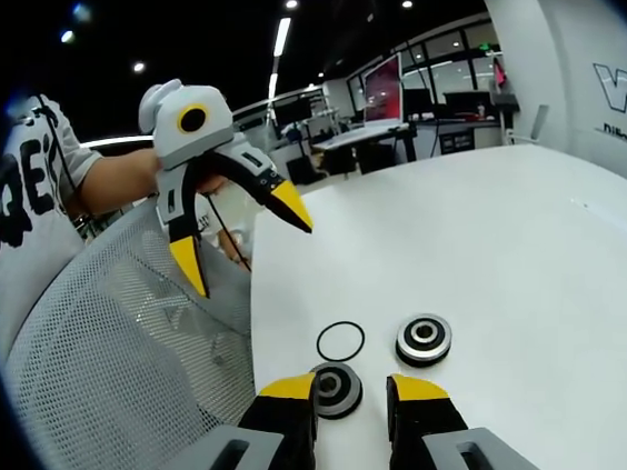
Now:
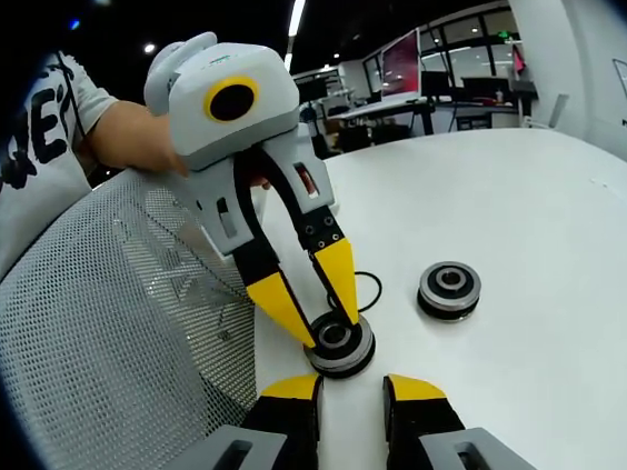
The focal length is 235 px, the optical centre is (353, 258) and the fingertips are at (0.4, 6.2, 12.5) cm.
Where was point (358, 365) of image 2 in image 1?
[348, 408]
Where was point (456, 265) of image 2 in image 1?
[429, 317]
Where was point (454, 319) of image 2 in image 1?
[429, 366]
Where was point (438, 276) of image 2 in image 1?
[413, 330]
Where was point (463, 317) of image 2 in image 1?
[438, 363]
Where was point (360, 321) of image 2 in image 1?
[347, 370]
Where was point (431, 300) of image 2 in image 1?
[407, 353]
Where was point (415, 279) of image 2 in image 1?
[394, 327]
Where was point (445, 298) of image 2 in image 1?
[419, 350]
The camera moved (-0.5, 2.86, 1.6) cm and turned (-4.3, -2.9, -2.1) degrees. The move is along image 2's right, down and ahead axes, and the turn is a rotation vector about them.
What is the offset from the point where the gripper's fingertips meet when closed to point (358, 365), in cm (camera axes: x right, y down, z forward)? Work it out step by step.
Match in image 1: (348, 408)
Lens distortion: too large to triangulate
Estimated depth ≈ 12.0 cm
Right of the camera ≈ 0.3 cm
Down from the camera ≈ 5.9 cm
From the fingertips = (right, down, depth) - fingertips = (0.3, 5.9, 12.0) - (0.4, 6.2, 12.5) = (-0.1, -0.3, -0.5) cm
Would the fingertips close on that exact spot? yes
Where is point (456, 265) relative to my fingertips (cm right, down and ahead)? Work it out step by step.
Match in image 1: (429, 317)
Lens distortion: too large to triangulate
Estimated depth ≈ 15.1 cm
Right of the camera ≈ 7.1 cm
Down from the camera ≈ 0.5 cm
From the fingertips = (right, down, depth) - fingertips = (7.1, 0.5, 15.1) - (0.4, 6.2, 12.5) = (6.7, -5.7, 2.6) cm
Would the fingertips close on that exact spot? no
